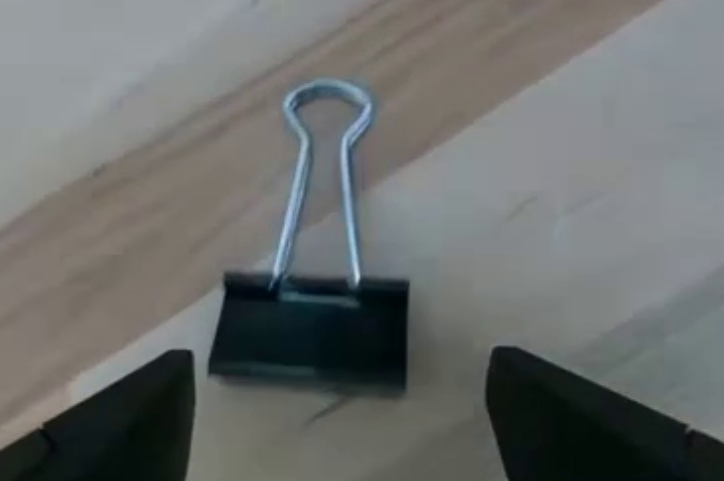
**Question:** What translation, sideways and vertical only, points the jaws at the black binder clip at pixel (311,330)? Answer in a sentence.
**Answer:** The move is 0.6 cm left and 0.6 cm up.

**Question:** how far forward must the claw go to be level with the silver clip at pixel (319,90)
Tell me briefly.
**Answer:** Around 2.8 cm to go.

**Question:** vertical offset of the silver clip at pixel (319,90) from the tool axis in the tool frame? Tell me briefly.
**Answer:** 4.5 cm up relative to the gripper axis.

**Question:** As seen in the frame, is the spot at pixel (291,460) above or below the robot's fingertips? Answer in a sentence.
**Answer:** The spot at pixel (291,460) appears below the robot's fingertips in the frame.

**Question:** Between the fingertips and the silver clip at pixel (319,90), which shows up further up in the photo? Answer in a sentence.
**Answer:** The silver clip at pixel (319,90) is further up in the photo.

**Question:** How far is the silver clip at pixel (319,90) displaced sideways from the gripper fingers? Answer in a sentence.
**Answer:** My estimate is 0.4 cm left.

